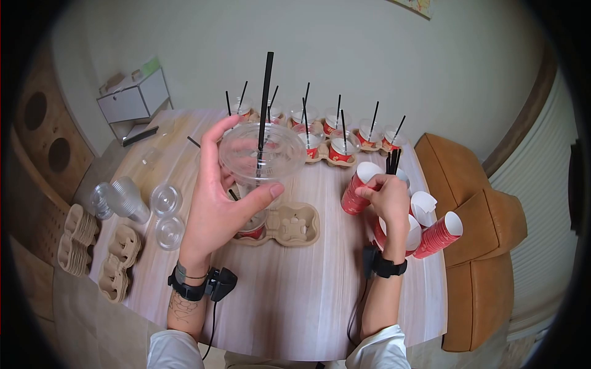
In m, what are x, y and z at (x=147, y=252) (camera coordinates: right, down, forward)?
(-0.394, 0.176, 0.370)

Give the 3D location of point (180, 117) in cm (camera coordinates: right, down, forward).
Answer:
(-50.2, -30.6, 68.2)

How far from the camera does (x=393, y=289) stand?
28.2 centimetres

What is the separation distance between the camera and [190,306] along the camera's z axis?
0.219m

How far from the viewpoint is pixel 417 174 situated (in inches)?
24.49

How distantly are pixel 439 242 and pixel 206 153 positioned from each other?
508 mm

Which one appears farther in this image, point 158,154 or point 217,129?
point 158,154

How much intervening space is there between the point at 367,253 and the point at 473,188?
137.5 cm

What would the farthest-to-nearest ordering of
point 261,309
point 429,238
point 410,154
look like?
1. point 410,154
2. point 429,238
3. point 261,309

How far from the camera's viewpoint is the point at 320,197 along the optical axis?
0.520m

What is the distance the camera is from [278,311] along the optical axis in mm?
345

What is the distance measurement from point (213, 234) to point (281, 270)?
10.69 inches

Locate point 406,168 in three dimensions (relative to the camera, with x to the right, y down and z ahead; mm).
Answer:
(432, -72, 639)

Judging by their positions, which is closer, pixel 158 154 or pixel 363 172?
pixel 363 172

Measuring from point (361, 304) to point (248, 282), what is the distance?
0.837 ft

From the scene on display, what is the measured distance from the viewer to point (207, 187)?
18.2cm

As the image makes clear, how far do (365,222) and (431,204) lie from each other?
0.833ft

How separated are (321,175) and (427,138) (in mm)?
1609

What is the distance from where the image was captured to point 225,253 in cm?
41.1

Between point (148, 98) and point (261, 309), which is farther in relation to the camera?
point (148, 98)

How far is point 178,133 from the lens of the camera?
0.620 metres

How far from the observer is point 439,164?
4.365ft

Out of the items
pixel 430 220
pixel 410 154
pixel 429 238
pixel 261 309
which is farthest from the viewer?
pixel 410 154
